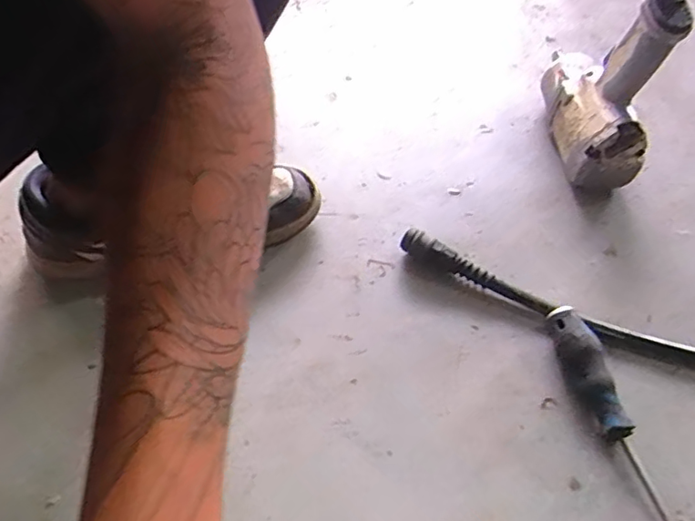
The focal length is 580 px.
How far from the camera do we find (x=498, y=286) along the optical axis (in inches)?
20.92

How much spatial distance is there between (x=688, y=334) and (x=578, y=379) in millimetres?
123

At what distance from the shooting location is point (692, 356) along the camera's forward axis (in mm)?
503

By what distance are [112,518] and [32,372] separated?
0.35m

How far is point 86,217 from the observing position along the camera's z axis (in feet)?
1.53

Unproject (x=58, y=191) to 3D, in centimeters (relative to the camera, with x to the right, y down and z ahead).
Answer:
(-23.6, -5.6, 47.0)

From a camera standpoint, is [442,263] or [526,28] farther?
[526,28]

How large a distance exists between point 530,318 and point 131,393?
15.55 inches

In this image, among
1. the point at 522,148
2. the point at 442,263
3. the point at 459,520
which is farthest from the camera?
the point at 522,148

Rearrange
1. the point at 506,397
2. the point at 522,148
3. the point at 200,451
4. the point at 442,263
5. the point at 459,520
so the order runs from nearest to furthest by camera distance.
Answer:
1. the point at 200,451
2. the point at 459,520
3. the point at 506,397
4. the point at 442,263
5. the point at 522,148

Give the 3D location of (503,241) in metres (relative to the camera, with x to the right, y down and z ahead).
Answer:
(0.154, -0.018, 0.572)

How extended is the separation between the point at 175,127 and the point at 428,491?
333 millimetres

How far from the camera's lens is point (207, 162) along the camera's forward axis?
0.23 meters

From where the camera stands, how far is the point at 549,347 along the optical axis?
1.626 ft

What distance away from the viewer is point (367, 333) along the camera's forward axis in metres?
0.51

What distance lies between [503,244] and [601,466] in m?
0.22

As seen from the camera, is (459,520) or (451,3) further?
(451,3)

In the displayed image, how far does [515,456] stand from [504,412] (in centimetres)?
3.6

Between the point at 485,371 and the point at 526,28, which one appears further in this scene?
the point at 526,28

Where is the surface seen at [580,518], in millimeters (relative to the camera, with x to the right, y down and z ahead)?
(173, 192, 427)

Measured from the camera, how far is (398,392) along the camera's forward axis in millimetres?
486

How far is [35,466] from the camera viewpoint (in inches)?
17.36

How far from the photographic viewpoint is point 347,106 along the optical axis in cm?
69.8
